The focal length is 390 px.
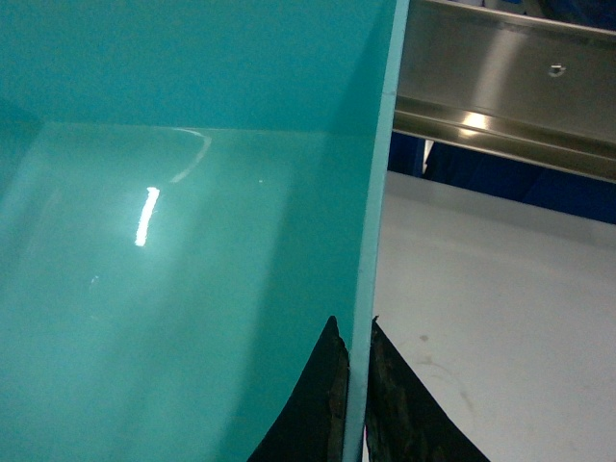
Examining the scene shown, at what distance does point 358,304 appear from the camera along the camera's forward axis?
3.36 inches

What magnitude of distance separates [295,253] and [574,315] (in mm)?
261

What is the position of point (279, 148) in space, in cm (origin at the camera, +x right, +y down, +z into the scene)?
(-2.0, -5.2, 22.5)

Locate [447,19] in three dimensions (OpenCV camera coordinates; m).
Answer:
(0.083, -0.138, 0.243)

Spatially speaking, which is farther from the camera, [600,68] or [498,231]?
[498,231]

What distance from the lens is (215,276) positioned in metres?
0.200

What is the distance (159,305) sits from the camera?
198 millimetres

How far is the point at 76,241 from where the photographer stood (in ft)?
0.720

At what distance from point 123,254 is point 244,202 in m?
0.072

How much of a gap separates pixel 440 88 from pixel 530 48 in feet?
0.210

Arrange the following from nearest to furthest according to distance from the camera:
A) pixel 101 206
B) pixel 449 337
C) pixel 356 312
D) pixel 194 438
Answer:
pixel 356 312 < pixel 194 438 < pixel 101 206 < pixel 449 337

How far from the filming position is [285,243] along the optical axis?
7.94 inches

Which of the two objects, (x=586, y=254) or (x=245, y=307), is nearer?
(x=245, y=307)

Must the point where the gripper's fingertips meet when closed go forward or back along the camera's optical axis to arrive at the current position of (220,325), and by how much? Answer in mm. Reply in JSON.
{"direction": "forward", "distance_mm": 88}

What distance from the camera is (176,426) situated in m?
0.175

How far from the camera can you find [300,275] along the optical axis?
194 mm

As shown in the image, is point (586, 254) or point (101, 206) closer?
point (101, 206)

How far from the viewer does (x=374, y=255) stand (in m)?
0.096

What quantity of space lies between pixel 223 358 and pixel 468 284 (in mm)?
229

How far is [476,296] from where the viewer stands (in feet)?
1.065

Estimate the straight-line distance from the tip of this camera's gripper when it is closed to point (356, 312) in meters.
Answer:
0.018

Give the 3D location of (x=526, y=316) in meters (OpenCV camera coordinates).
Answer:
(0.174, 0.065, 0.316)

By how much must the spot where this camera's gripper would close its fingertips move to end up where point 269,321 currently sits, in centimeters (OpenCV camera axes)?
(-3.1, 1.8, 8.6)

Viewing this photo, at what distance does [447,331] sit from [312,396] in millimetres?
264

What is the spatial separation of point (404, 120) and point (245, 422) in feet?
0.832

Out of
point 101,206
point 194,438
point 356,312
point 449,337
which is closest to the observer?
point 356,312

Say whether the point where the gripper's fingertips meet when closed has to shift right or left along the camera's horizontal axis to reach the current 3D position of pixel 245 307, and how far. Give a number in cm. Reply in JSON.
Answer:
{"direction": "left", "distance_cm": 4.3}
